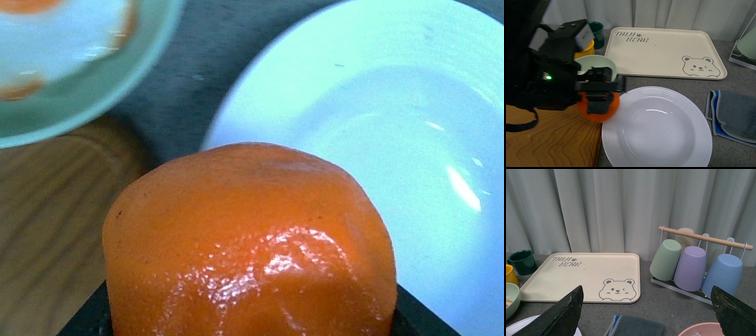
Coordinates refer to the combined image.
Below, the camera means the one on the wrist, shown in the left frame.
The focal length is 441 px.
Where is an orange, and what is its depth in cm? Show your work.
Pixel: (249, 305)
Edge pixels: (112, 317), (395, 289)
Size in the image = √((395 - 112)² + (317 - 289)²) = 284 px
Actual size ≈ 5.2 cm
Distance from the camera = focal length × actual size / size in the image = 441 × 5.2 / 284 = 8.1 cm
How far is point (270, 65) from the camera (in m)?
0.17
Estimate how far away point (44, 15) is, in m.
0.16
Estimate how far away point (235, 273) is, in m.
0.07
